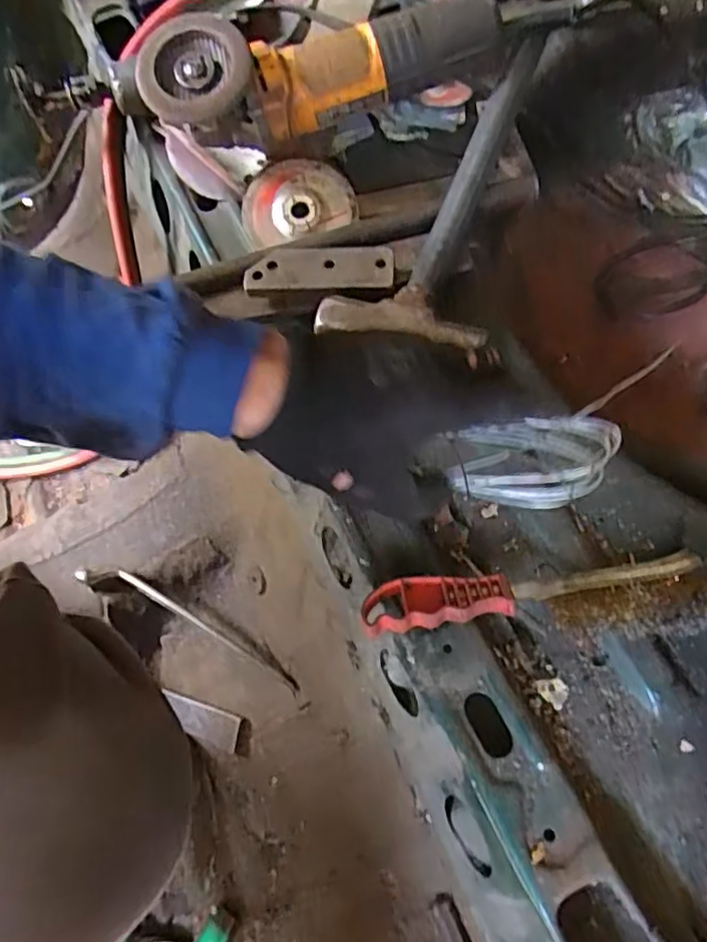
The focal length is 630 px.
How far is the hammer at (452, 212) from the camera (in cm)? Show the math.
Opposite edges: (537, 34), (474, 363)
Actual span across the line of sight ≈ 26.5 cm
Span in pixels = √((537 − 474)² + (363 − 34)²) = 335 px
Depth = focal length × actual span / span in pixels = 630 × 26.5 / 335 = 49.8 cm
